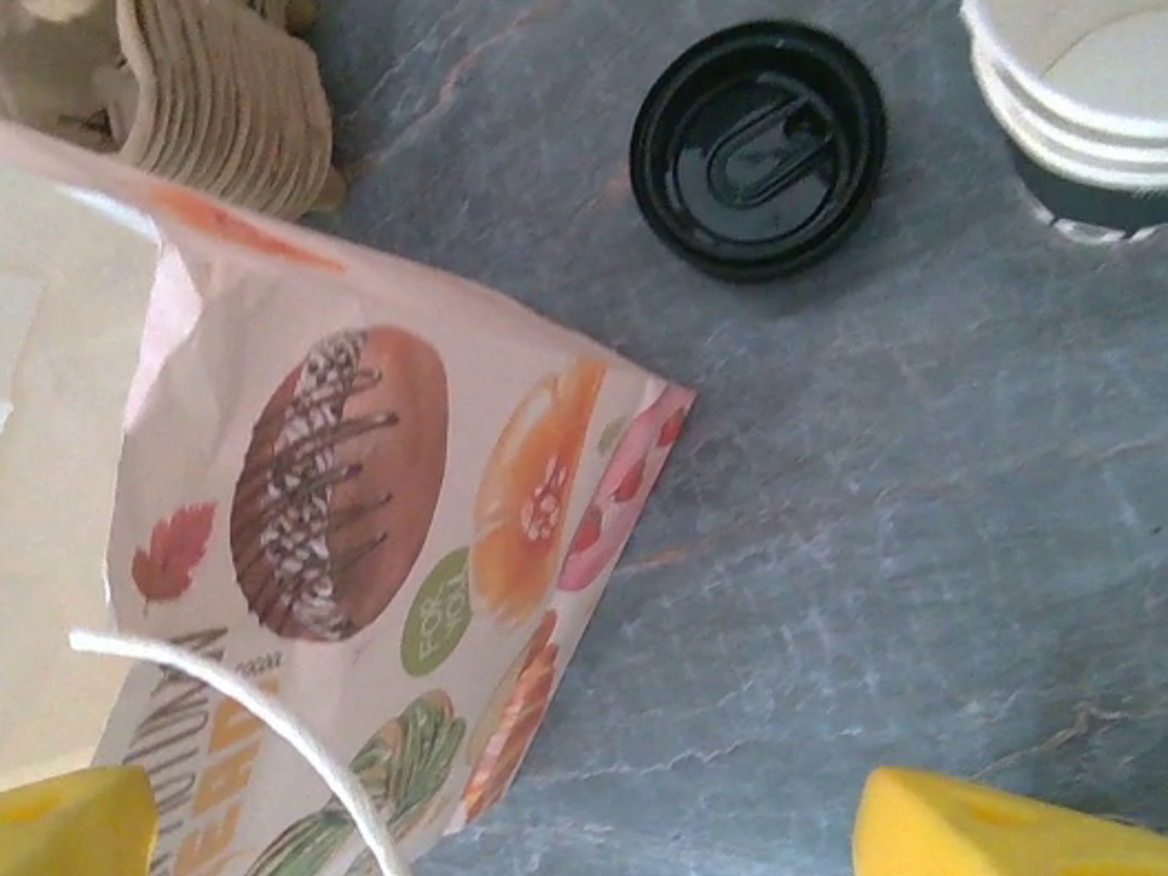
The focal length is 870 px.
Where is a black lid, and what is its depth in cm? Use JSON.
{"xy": [757, 116], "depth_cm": 32.6}
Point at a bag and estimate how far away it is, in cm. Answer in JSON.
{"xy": [341, 470], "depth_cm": 18.5}
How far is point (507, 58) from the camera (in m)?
0.419
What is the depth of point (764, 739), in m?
0.353
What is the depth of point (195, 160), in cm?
35.7
